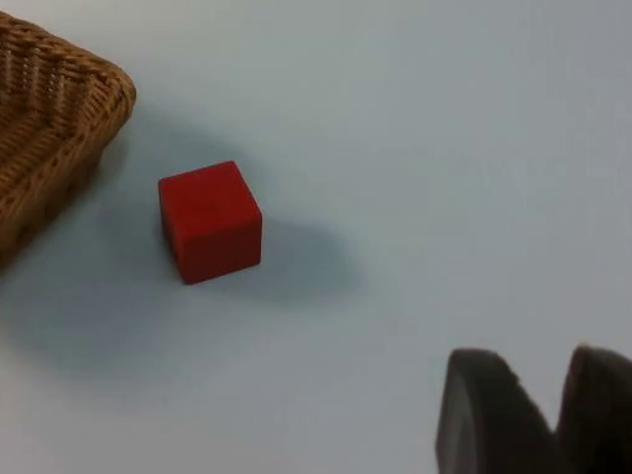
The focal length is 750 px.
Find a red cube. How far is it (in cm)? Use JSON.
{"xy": [209, 208], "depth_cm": 43.7}
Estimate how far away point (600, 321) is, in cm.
44.5
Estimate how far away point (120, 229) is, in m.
0.49
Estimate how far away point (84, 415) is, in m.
0.41
